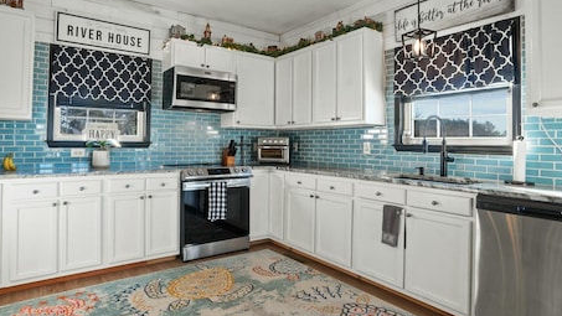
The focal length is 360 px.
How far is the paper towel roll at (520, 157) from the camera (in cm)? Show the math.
Edges: (520, 136), (519, 183)
Real span ≈ 31.8 cm
Apparent span = √((520 - 519)² + (183 - 136)²) = 47 px
Depth = focal length × real span / apparent span = 360 × 31.8 / 47 = 243.6 cm
